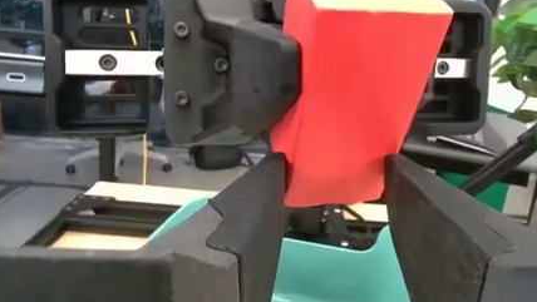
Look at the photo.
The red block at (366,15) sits 5 cm from the gripper's fingertips.
